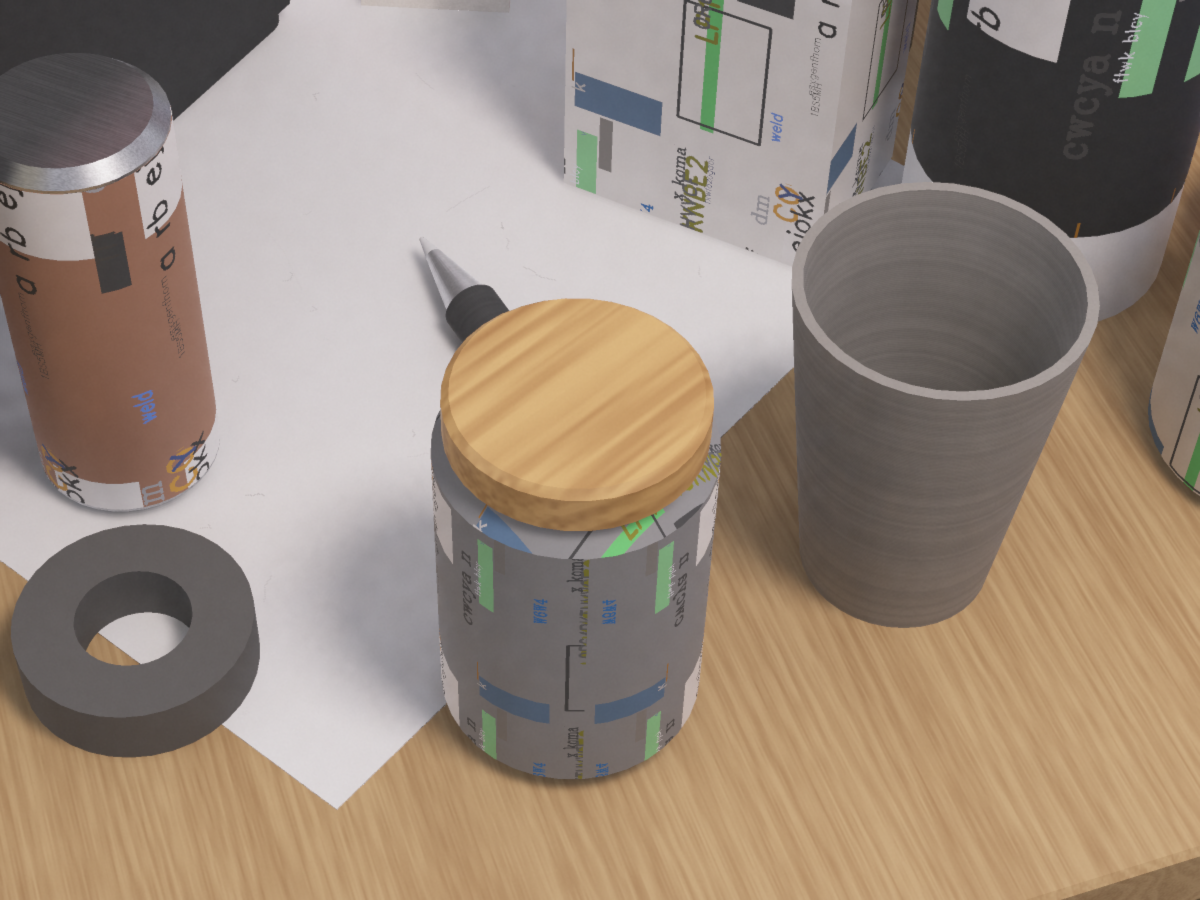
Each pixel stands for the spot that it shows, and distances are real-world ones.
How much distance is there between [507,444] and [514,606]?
0.04m

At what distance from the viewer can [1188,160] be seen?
710mm

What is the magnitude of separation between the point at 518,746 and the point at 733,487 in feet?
0.40

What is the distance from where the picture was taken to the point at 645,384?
552 mm

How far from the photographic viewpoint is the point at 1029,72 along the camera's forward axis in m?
0.66

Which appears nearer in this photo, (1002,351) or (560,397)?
(560,397)

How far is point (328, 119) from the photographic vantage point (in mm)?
793

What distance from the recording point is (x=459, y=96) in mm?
803

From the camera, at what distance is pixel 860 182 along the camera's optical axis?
0.76 m

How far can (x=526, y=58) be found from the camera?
2.680ft

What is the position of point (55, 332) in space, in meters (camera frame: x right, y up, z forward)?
(-0.145, 0.031, 0.617)

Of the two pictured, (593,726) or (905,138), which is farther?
(905,138)

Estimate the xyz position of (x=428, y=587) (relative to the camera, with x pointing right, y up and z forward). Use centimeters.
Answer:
(-4.9, -3.9, 66.2)

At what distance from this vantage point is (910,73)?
818 millimetres

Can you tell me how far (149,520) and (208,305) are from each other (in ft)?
0.29

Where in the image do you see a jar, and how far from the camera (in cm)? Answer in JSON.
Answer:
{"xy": [573, 534], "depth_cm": 54.2}

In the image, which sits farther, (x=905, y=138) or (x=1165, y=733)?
(x=905, y=138)

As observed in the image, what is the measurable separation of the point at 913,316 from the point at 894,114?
5.57 inches
